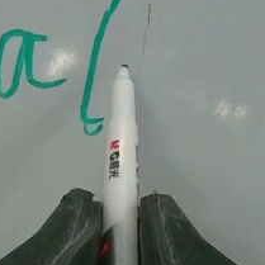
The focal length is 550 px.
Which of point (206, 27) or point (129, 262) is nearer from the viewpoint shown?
point (129, 262)

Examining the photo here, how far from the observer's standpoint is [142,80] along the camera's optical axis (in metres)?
0.205

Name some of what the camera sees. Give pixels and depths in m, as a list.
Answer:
- white marker [119,150]: 0.159 m

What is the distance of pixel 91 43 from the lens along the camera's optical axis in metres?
0.202

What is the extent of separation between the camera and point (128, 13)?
19.5 centimetres

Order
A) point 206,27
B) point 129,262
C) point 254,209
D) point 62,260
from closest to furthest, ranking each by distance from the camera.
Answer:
point 62,260 < point 129,262 < point 206,27 < point 254,209

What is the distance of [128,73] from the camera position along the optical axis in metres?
0.204

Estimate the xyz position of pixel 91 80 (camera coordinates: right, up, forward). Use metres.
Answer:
(-0.015, 0.020, 0.208)

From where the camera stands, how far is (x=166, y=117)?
0.210 metres

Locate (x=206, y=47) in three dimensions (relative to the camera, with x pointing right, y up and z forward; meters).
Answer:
(0.026, 0.030, 0.196)

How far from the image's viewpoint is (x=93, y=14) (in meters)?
0.197

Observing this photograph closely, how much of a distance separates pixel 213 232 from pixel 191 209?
0.54 inches

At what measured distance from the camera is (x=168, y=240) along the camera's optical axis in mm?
102

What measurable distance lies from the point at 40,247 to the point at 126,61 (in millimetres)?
115

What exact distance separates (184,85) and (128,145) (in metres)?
0.052

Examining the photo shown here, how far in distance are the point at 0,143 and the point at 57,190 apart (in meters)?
0.031

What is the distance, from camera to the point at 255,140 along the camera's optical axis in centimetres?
20.7

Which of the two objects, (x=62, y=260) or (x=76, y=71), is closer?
(x=62, y=260)
